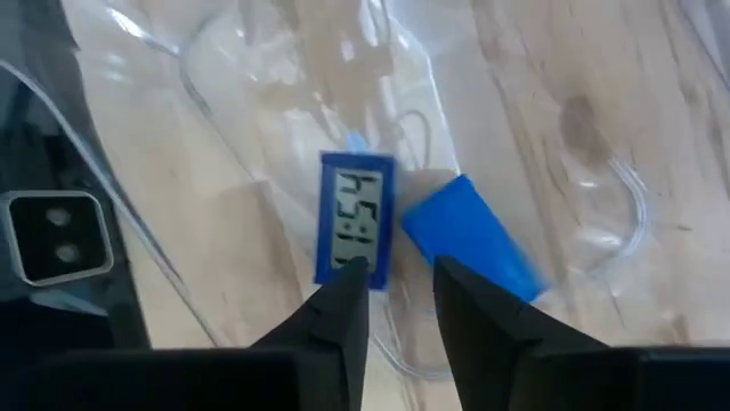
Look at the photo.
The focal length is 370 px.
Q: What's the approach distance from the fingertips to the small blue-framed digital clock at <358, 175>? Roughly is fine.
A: 7 cm
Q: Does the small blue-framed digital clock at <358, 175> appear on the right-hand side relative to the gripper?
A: no
